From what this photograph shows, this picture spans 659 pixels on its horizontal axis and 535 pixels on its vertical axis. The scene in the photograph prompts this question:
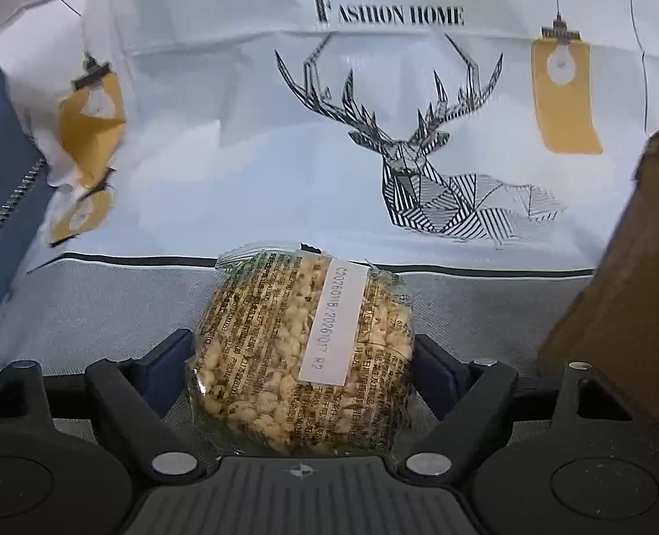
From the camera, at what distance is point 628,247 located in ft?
0.400

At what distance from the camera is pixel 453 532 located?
0.149ft

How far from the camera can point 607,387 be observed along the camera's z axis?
0.255ft

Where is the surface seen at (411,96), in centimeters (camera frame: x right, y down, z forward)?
(6.7, -13.6, 32.4)

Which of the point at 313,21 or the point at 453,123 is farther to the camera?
the point at 453,123

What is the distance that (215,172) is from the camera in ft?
0.960

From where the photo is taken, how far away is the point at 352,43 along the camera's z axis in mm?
305

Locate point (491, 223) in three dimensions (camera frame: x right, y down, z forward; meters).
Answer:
(0.099, -0.025, 0.250)

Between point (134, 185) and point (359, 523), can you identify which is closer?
point (359, 523)

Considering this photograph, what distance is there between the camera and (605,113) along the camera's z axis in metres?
0.319

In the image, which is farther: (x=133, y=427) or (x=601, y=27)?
(x=601, y=27)

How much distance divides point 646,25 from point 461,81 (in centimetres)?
22.5

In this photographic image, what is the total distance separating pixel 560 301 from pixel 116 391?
0.217 m

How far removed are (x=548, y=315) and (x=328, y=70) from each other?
0.237 m

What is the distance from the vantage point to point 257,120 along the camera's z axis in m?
0.322

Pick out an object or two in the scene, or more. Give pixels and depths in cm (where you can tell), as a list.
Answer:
- round puffed-grain cake [304,353]
- deer-print cloth [364,111]: 32.6 cm

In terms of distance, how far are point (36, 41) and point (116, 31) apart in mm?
81

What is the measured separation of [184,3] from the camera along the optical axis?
0.894 feet
